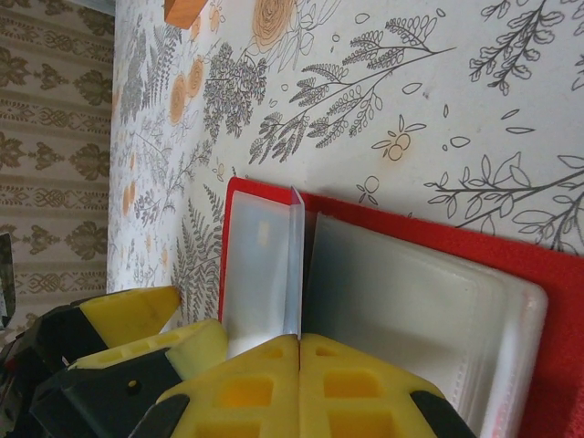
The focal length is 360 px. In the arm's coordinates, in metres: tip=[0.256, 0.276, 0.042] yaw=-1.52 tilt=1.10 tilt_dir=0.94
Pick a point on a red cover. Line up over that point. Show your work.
Red cover: at (554, 408)
Where the gripper would land: (365, 343)
Gap right in the picture ≈ 0.047 m
Gap up in the picture ≈ -0.005 m
Picture right, in the arm's axes = (cos(yaw), sin(yaw)) = (cos(-1.52), sin(-1.52)) = (0.051, -0.999)
Picture up, in the arm's axes = (-sin(yaw), cos(yaw)) = (0.999, 0.051)
Move = gap right · picture right + gap up · picture up = 0.047 · (0.051, -0.999) + (-0.005) · (0.999, 0.051) = (-0.003, -0.047) m
Target = tip + move = (0.256, 0.276) + (-0.003, -0.047) = (0.253, 0.229) m
Length of the move = √((-0.003)² + (-0.047)²) = 0.047 m
Lined up before the move (within 0.02 m)? 0.047 ≥ 0.02, so no
